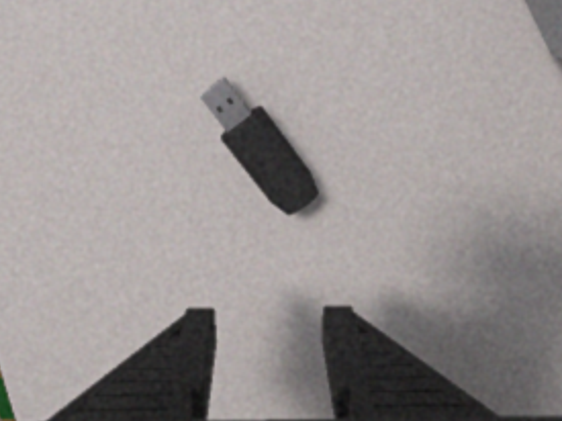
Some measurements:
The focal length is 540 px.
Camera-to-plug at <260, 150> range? about 145 millimetres
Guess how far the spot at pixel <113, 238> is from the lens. about 167 millimetres
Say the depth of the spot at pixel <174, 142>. about 156 millimetres
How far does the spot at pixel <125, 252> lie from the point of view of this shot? about 169 millimetres
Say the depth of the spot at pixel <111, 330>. about 180 millimetres
